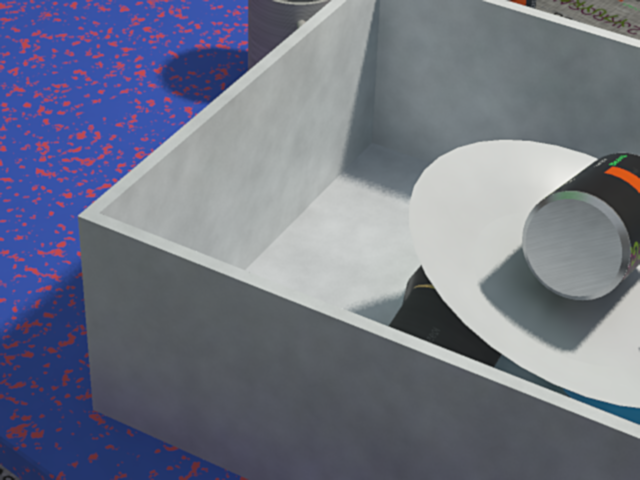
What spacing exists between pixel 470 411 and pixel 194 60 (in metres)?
0.653

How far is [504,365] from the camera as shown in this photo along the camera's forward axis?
119.8 cm

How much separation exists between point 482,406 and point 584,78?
403 millimetres

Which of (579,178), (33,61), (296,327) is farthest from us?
(33,61)

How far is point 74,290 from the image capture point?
1256 mm

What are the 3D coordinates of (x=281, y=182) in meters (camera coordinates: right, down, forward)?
(-0.030, -0.045, 1.282)

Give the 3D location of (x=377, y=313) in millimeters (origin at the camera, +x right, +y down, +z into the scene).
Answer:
(43, 55, 1240)

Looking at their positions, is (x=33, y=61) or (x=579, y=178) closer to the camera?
(x=579, y=178)

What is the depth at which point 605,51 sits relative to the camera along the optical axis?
125.0cm

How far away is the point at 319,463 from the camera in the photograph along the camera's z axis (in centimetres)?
105.8

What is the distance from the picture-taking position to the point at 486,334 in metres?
1.034

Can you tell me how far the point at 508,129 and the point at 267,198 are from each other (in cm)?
21.2

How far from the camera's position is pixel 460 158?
1163 millimetres

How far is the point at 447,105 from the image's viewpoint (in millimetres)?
1355

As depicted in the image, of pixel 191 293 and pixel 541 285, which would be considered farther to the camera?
pixel 541 285

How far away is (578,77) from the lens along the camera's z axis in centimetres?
127.5

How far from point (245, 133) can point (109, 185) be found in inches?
8.14

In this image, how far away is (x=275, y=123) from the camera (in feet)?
4.061

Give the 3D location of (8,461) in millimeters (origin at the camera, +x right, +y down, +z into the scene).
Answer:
(-215, 153, 1137)

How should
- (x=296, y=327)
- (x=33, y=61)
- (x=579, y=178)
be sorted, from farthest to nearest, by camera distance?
(x=33, y=61)
(x=579, y=178)
(x=296, y=327)

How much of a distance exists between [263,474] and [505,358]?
21.6 centimetres

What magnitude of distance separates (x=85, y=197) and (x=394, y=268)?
0.265m
